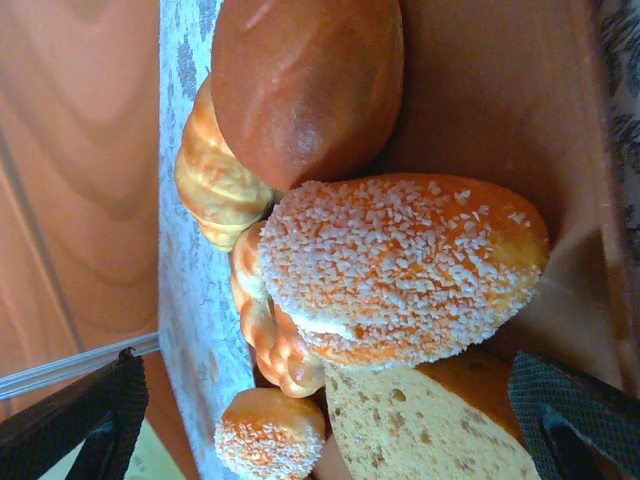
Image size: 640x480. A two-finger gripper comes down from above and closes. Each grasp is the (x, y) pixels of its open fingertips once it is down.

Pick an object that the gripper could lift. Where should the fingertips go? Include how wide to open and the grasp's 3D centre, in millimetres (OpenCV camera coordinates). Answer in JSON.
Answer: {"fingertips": [[330, 141], [387, 390]], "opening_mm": 82, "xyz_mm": [12, 8, 124]}

